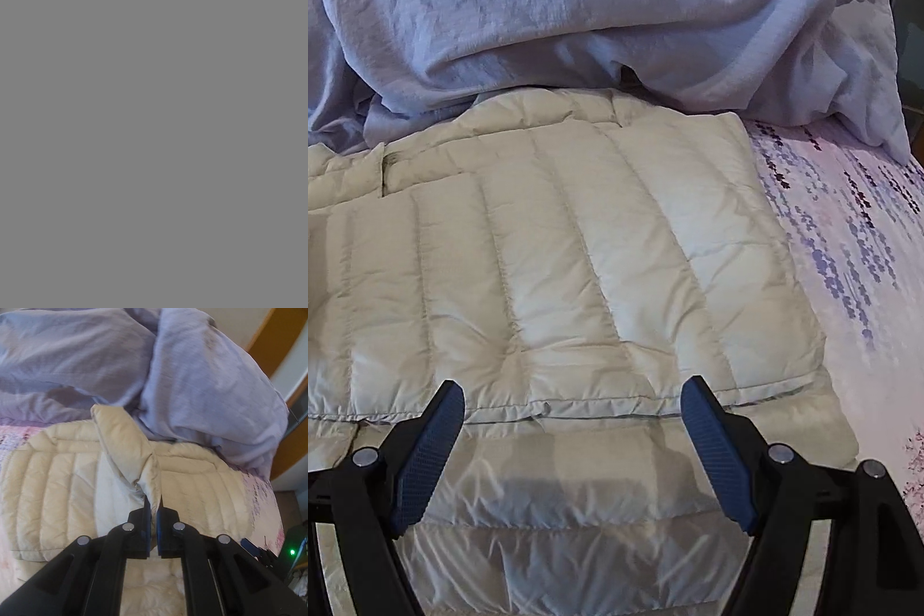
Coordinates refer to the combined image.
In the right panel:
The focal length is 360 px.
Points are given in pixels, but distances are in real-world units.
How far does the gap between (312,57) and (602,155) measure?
0.313 metres

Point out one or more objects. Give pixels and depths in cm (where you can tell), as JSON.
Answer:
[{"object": "cream quilted puffer jacket", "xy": [551, 274], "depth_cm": 17.5}, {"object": "crumpled lavender duvet", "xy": [575, 15], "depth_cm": 19.3}, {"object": "floral pink bedsheet", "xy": [920, 321]}]

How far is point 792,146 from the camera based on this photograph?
288 mm

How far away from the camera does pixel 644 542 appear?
0.123m

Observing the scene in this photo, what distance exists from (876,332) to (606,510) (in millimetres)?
210

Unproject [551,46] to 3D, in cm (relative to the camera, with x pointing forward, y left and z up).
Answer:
(23.1, 4.7, 21.6)

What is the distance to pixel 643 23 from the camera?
0.682 feet

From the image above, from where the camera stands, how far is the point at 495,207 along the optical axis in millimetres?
195

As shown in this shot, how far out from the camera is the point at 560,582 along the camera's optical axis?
0.369 ft

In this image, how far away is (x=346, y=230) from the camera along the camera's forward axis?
18.9 centimetres

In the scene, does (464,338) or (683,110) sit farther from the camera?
(683,110)

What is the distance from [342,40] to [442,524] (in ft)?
1.166

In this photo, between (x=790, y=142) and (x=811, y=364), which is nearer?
(x=811, y=364)

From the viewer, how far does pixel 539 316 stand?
0.170 metres

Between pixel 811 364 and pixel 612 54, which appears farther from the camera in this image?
pixel 612 54

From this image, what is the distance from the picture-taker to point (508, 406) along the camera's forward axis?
0.490ft

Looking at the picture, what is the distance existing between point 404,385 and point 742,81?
328mm

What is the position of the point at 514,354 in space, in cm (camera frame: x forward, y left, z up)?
(16.4, 4.9, -2.2)
